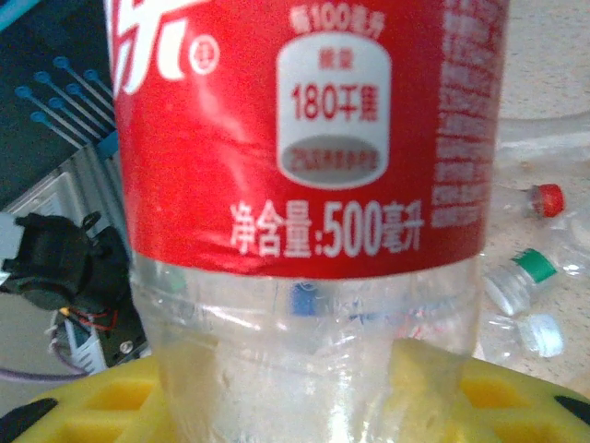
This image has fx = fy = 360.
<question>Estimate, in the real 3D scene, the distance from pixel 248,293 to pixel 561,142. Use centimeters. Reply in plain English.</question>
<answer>Measured point to point, pixel 248,293 and pixel 561,142 are 37.6 cm apart.</answer>
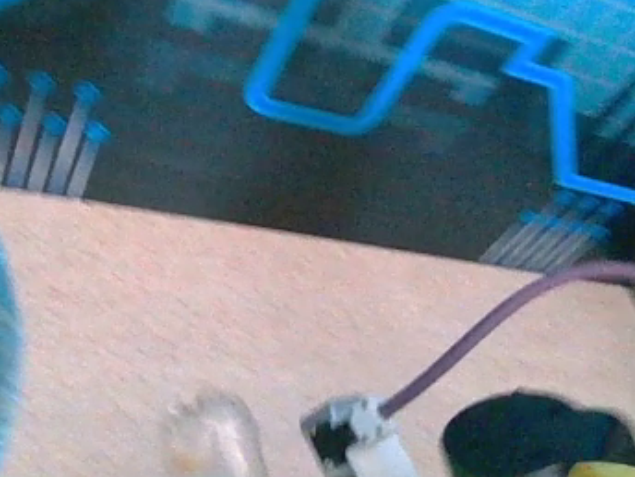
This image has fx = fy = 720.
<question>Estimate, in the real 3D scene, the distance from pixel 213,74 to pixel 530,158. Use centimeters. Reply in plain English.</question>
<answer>Measured point to point, pixel 213,74 and pixel 530,158 are 35.7 cm apart.</answer>
